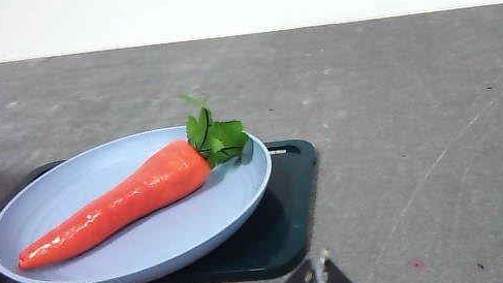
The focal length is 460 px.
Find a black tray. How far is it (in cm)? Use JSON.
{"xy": [289, 215], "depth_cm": 33.1}
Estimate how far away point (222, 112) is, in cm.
50.8
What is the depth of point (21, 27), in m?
0.757
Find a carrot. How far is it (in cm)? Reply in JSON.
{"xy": [118, 206], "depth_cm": 32.2}
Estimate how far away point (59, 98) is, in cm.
61.0
